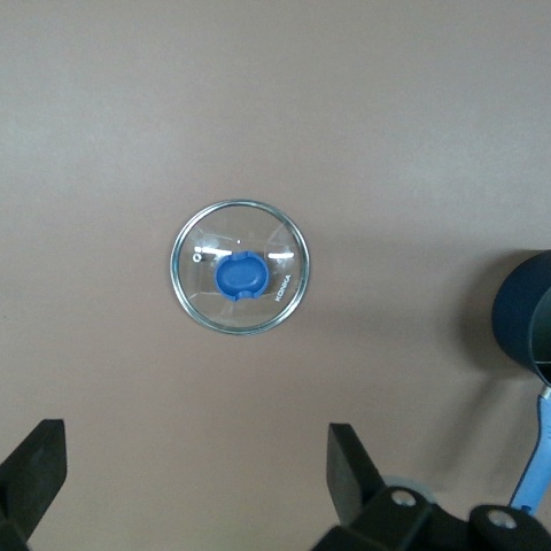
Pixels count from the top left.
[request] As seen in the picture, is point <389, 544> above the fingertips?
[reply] no
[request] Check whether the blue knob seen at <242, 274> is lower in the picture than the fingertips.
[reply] no
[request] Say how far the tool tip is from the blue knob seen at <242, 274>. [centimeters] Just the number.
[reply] 36.1
